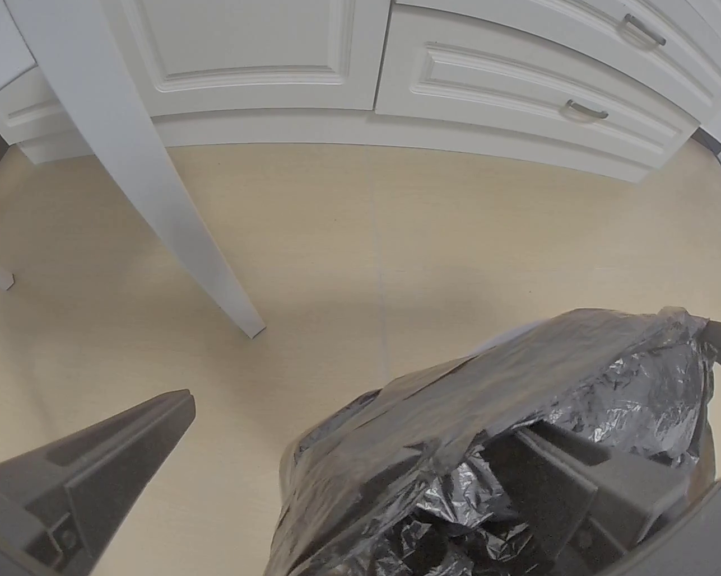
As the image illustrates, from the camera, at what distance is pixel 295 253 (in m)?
0.407

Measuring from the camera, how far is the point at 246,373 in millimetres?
338

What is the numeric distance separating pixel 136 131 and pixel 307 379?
0.320m

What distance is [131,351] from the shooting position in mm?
317

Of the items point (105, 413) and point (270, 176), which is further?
point (270, 176)

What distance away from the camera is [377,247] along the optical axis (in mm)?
430

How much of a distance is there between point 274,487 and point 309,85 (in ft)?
1.786

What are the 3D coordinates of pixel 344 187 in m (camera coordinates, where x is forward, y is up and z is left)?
(0.464, 0.166, 0.025)

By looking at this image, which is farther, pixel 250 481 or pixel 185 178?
pixel 185 178

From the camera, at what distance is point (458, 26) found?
29.0 cm

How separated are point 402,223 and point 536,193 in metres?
0.313

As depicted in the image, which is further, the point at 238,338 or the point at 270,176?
the point at 270,176

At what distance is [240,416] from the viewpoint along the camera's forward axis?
0.318 m

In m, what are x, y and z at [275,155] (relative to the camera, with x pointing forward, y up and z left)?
(0.470, 0.238, 0.150)

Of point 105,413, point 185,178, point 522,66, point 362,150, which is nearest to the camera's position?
point 105,413

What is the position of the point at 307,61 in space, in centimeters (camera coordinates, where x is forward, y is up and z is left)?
(33.1, 31.9, 6.7)

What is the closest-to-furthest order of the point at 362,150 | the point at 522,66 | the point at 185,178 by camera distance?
the point at 522,66
the point at 185,178
the point at 362,150

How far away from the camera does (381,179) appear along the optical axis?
1.578 ft

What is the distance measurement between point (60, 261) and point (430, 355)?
611mm

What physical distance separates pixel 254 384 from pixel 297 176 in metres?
0.336

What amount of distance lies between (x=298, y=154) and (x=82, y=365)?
0.492 m

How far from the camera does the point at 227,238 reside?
40.0 centimetres

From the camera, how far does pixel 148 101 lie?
33.5 centimetres
